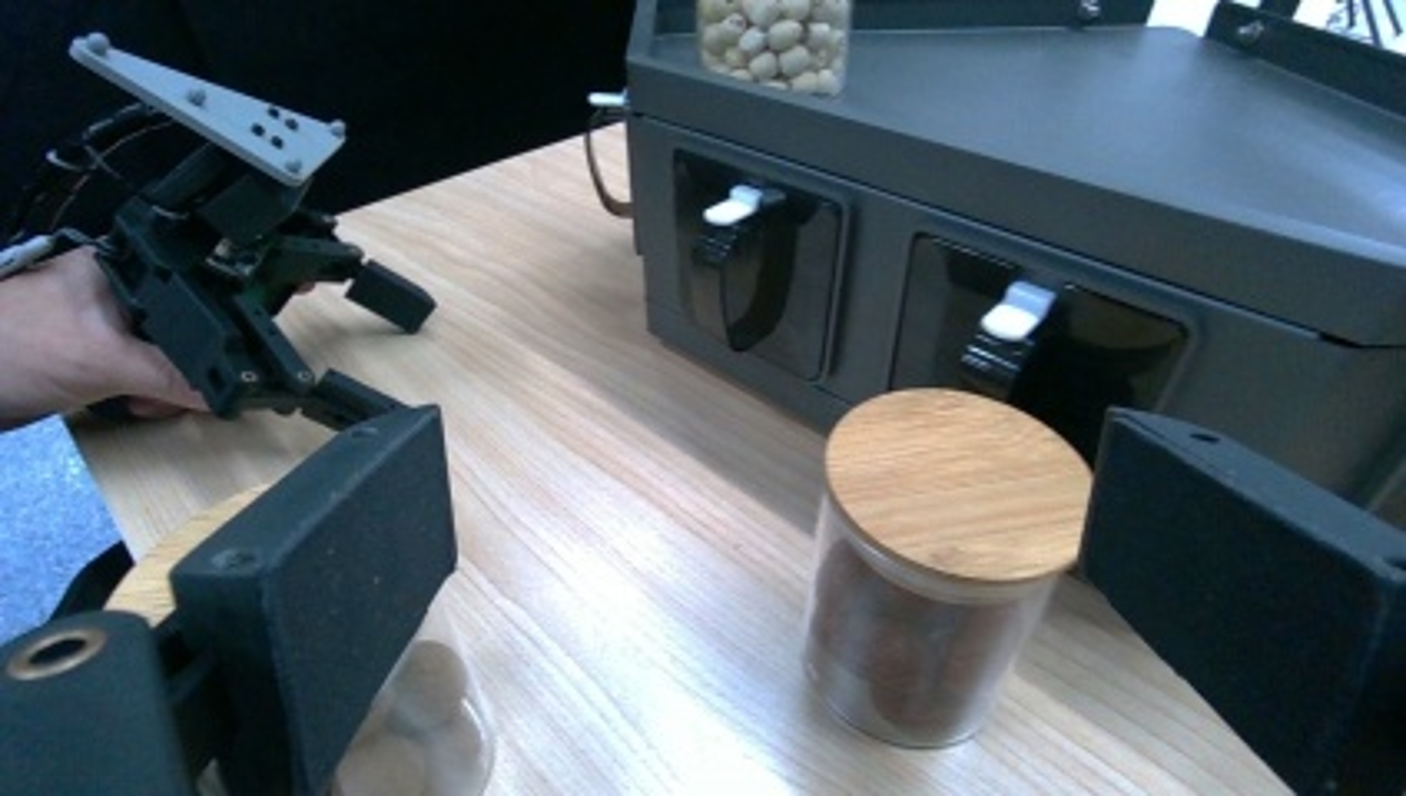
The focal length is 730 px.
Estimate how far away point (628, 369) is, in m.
0.314
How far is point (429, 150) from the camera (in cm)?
114.6
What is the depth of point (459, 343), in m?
0.332
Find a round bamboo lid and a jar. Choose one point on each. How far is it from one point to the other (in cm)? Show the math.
Round bamboo lid: at (959, 479), depth ≈ 15.8 cm
Jar: at (950, 529), depth ≈ 14.7 cm
Difference across the image ≈ 1.1 cm
Depth difference = 15.8 - 14.7 = 1.1 cm
Straight-line distance = √(difference across the image² + depth difference²) = √(1.1² + 1.1²) = 1.6 cm
